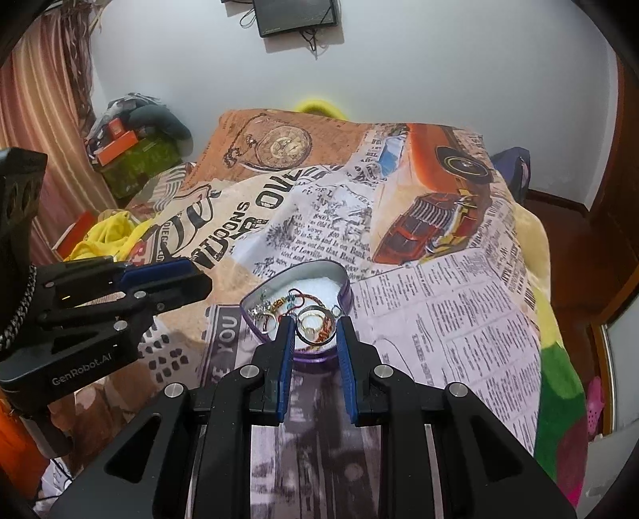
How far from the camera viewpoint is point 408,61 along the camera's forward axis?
84.1cm

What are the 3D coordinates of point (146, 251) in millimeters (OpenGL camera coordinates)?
(-265, 20, -334)

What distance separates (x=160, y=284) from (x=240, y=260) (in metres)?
0.15

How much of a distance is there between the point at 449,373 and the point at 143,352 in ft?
0.86

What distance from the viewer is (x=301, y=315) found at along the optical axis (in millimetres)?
207

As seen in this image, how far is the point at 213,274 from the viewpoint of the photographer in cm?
26.3

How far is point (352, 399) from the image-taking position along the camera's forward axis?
7.0cm

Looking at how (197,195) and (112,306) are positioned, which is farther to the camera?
(197,195)

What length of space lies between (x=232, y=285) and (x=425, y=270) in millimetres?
206

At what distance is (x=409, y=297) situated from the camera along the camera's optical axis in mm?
220

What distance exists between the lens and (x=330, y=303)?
21.2 cm

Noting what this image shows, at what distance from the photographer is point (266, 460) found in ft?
0.43

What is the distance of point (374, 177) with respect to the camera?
448 mm

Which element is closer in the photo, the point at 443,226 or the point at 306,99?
the point at 443,226

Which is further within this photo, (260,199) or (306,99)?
(306,99)

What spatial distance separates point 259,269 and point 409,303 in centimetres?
16.2

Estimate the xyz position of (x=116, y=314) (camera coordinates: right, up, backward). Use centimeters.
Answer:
(-9.0, -2.3, -8.6)
